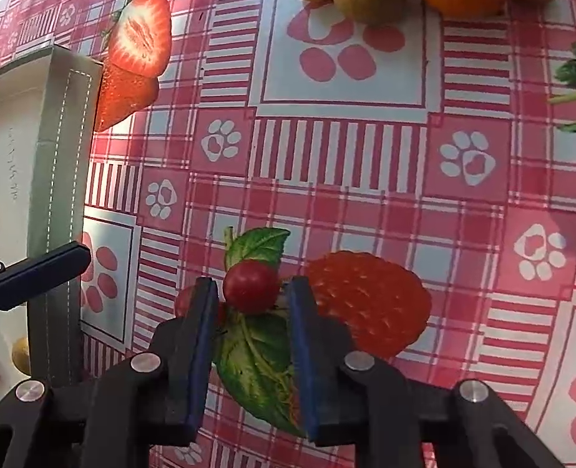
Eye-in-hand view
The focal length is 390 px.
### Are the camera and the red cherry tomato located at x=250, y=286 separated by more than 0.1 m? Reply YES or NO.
YES.

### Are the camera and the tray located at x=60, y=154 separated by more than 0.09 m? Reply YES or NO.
YES.

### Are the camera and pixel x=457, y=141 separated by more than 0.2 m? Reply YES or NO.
NO.

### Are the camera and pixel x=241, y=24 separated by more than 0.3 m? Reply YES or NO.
NO.

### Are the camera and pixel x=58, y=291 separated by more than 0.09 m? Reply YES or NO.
YES.

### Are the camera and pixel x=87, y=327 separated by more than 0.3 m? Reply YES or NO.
NO.

